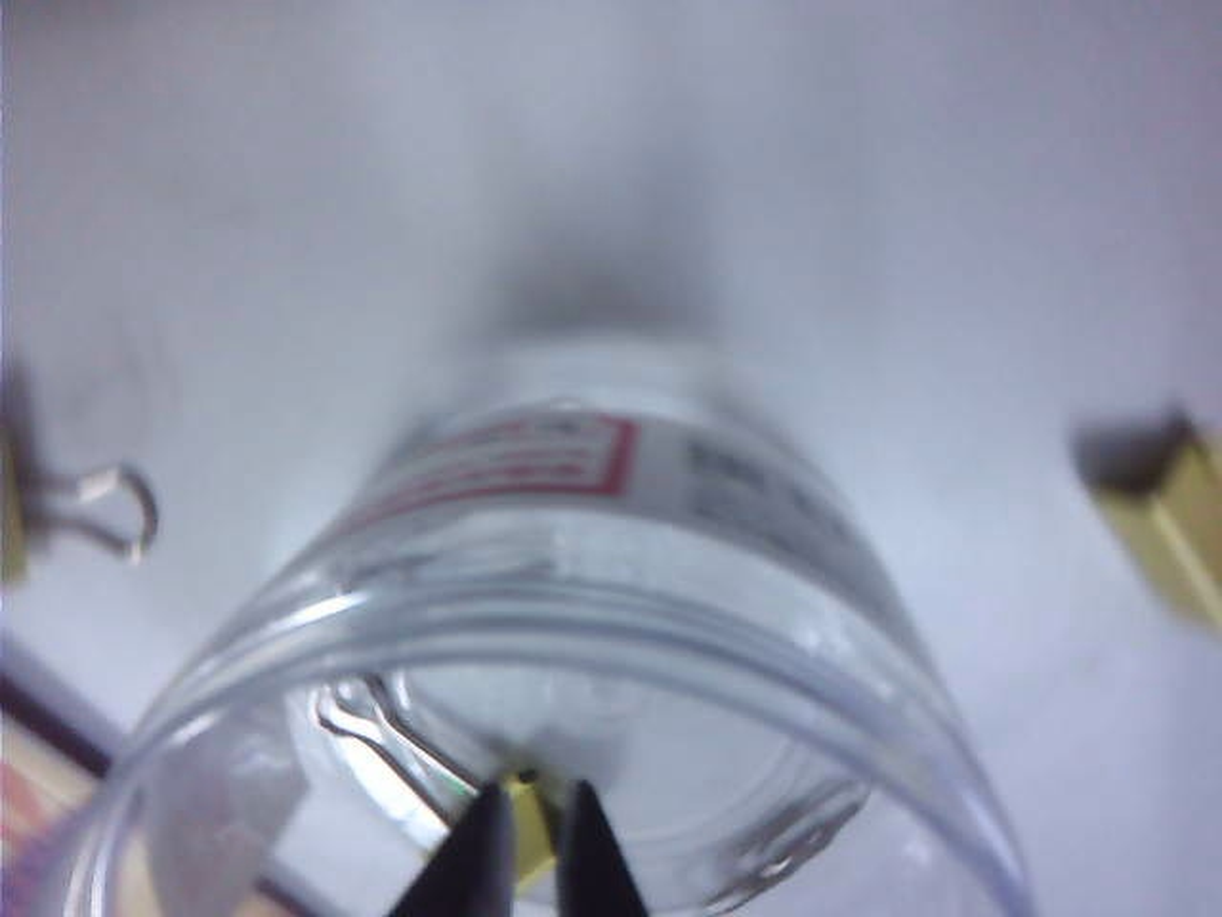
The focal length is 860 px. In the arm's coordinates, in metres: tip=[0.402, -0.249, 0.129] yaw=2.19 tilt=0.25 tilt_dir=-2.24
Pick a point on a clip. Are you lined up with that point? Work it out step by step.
Clip: pixel (531, 833)
Going straight down, the gripper lands at: (590, 624)
Error right in the picture ~ -0.009 m
Error up in the picture ~ -0.034 m
Picture right, in the arm's axes = (cos(yaw), sin(yaw)) = (cos(2.19), sin(2.19)) = (-0.580, 0.814)
Picture up, in the arm's axes = (-sin(yaw), cos(yaw)) = (-0.814, -0.580)
Move = error right * picture right + error up * picture up = -0.009 * (-0.580, 0.814) + (-0.034) * (-0.814, -0.580) = (0.033, 0.012) m
Goal = tip + move = (0.402, -0.249) + (0.033, 0.012) = (0.435, -0.237) m
Distance to move = sqrt(0.033**2 + 0.012**2) = 0.035 m
Lined up (within 0.02 m)? 0.035 >= 0.02, so no
